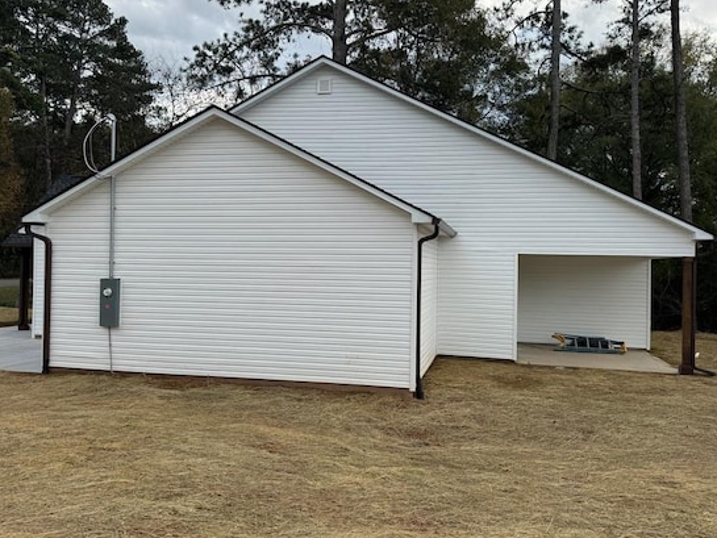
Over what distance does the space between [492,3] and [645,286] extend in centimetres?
1127

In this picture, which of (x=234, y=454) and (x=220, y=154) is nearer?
(x=234, y=454)

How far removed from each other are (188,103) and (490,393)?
22051mm

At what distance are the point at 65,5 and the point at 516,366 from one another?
34040 mm

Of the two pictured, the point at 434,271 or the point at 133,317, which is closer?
the point at 133,317

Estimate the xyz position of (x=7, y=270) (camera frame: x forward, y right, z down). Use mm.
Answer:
(31016, -19216, 67)

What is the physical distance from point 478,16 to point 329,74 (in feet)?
28.4

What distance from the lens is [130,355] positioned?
8723mm

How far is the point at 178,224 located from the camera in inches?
339

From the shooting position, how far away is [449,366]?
399 inches

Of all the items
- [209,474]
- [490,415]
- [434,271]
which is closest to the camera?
[209,474]

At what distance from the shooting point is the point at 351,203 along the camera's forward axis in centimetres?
808

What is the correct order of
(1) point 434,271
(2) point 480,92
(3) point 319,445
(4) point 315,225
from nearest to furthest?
(3) point 319,445, (4) point 315,225, (1) point 434,271, (2) point 480,92

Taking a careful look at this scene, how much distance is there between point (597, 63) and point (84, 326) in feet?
54.8

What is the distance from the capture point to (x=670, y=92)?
779 inches

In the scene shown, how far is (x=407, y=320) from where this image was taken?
7.85 metres

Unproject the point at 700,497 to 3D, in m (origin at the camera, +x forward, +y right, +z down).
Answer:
(4.43, 2.64, 1.77)

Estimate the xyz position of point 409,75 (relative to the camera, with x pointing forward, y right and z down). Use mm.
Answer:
(18414, 1671, -6305)

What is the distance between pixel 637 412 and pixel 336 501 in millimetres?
4691

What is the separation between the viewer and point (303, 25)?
18.1 m

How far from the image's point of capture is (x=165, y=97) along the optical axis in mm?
28723

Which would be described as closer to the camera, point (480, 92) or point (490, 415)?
point (490, 415)

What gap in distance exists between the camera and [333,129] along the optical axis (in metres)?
11.5
